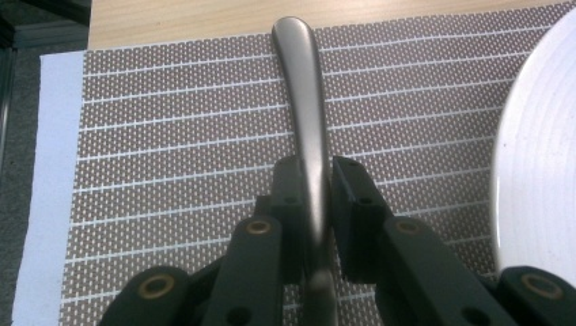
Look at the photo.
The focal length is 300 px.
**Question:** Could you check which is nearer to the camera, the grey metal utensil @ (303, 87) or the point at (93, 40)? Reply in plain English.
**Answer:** That would be the grey metal utensil @ (303, 87).

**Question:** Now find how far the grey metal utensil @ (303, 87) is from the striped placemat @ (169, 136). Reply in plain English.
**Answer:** About 0.06 meters.

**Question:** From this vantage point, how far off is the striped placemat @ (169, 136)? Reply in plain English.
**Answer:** It's roughly 0.12 meters from the lens.

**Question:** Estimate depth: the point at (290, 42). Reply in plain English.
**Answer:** The point at (290, 42) sits about 0.10 meters away.

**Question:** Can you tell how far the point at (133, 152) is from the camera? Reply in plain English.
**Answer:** 0.12 meters, roughly.

